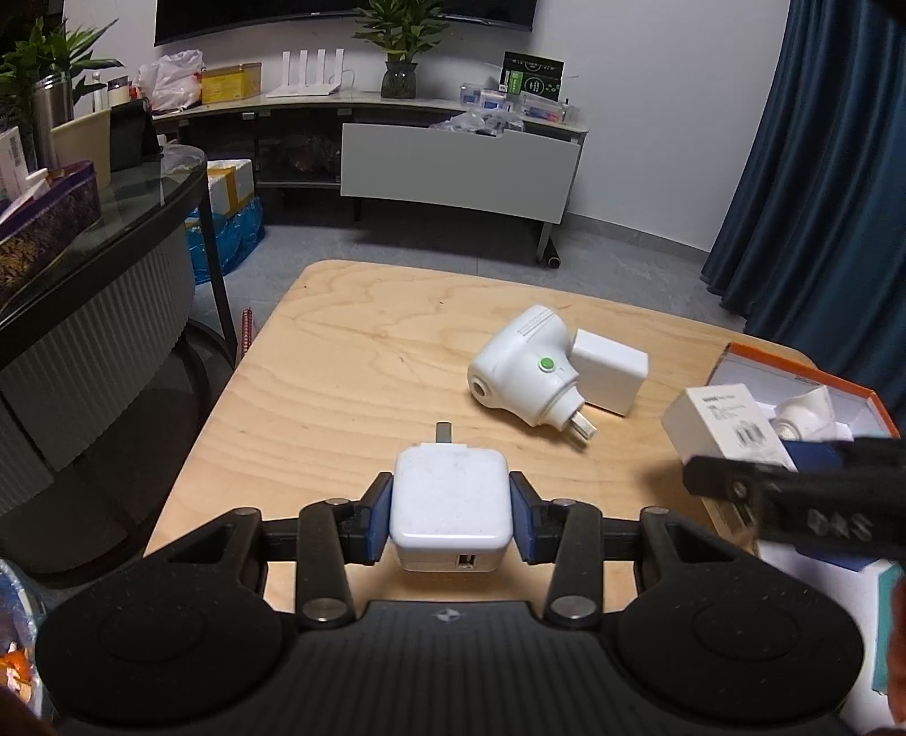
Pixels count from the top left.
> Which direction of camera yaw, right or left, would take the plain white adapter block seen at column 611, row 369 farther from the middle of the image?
left
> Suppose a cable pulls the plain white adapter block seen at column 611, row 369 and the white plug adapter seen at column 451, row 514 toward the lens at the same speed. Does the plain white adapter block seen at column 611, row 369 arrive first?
no
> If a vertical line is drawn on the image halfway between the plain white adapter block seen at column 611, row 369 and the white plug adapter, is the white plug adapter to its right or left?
left
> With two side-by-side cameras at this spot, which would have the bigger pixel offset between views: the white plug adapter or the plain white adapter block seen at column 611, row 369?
the white plug adapter
